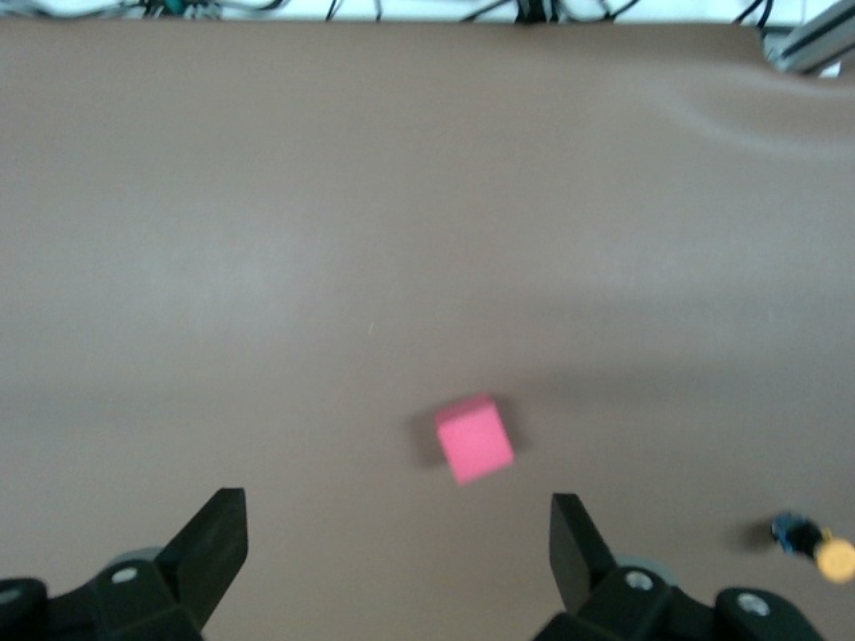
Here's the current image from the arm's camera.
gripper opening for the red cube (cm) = 6
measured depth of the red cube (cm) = 50
